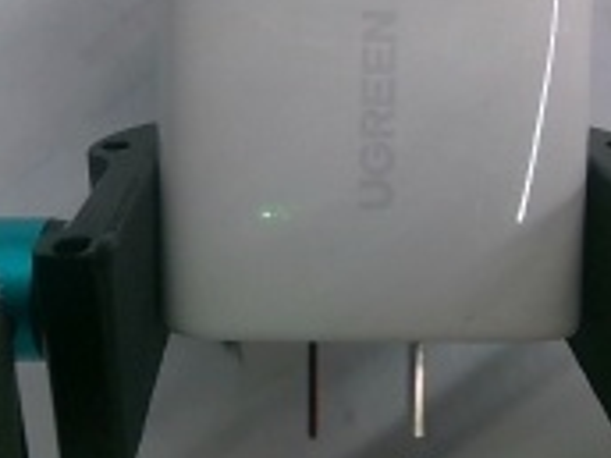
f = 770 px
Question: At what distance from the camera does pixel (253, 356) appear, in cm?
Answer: 13.0 cm

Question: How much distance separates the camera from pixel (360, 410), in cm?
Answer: 13.2 cm

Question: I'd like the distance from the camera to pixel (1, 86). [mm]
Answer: 122 mm

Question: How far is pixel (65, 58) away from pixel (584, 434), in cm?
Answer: 9.6 cm

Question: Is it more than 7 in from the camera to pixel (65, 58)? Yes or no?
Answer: no

